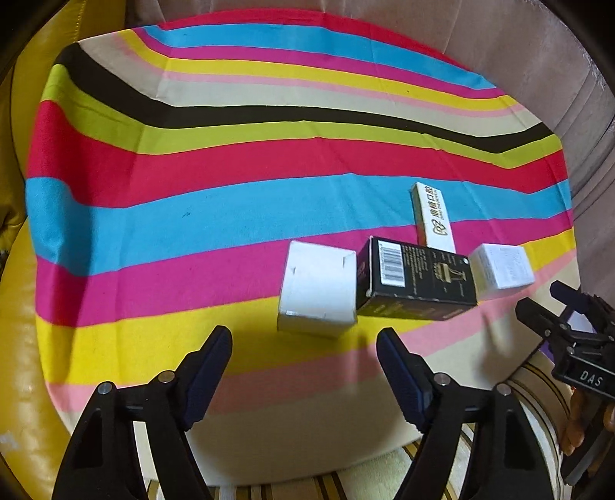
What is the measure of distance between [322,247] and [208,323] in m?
0.084

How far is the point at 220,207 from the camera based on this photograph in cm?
17.6

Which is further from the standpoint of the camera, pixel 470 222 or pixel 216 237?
pixel 470 222

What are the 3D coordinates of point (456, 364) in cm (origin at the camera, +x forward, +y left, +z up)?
(14.1, -11.8, -7.7)

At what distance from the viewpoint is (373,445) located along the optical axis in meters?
0.112

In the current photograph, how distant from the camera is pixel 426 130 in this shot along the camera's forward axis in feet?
0.996

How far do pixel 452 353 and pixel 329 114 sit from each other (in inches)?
12.15

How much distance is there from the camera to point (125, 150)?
6.57 inches

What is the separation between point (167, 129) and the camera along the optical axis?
203mm

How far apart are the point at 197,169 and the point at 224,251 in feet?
0.315

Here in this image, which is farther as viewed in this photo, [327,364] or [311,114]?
[311,114]

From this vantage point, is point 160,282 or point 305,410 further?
point 160,282

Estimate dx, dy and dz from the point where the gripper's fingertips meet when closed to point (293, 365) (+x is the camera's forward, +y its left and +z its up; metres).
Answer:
(0.001, 0.006, -0.026)

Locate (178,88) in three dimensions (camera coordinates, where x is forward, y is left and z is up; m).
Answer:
(0.218, 0.169, 0.237)

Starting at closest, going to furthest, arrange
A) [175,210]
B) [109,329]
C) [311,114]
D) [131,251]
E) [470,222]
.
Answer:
[109,329]
[131,251]
[175,210]
[470,222]
[311,114]

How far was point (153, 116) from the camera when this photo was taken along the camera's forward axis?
0.192 metres

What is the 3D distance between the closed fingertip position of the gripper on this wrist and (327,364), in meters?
0.031

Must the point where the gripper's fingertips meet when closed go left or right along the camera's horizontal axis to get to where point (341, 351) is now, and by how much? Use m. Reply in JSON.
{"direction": "right", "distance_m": 0.024}

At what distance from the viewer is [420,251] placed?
133mm

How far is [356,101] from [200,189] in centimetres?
28.5

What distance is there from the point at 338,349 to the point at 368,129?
0.271 meters

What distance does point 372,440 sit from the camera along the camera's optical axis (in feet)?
0.374

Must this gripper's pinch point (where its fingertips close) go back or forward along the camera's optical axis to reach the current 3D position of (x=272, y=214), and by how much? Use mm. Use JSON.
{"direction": "forward", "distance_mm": 48}

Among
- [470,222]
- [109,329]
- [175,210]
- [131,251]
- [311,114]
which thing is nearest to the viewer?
[109,329]

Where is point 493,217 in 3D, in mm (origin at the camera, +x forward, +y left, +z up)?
(229, -249, 60)

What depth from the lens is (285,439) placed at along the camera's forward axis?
0.110 meters

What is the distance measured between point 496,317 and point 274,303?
0.669 ft
